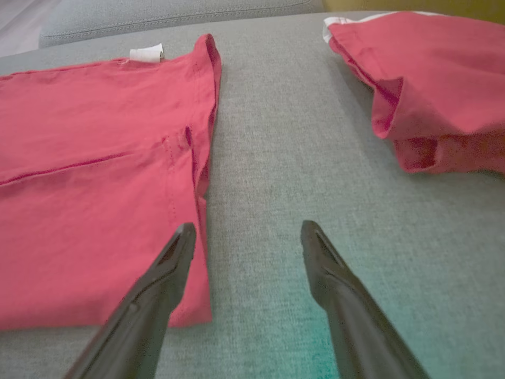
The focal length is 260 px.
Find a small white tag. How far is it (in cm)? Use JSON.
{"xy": [150, 54], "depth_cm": 22.4}
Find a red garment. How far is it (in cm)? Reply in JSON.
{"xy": [63, 162], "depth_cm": 16.1}
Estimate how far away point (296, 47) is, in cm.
24.5
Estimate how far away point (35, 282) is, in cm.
12.6
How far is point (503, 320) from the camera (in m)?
0.111
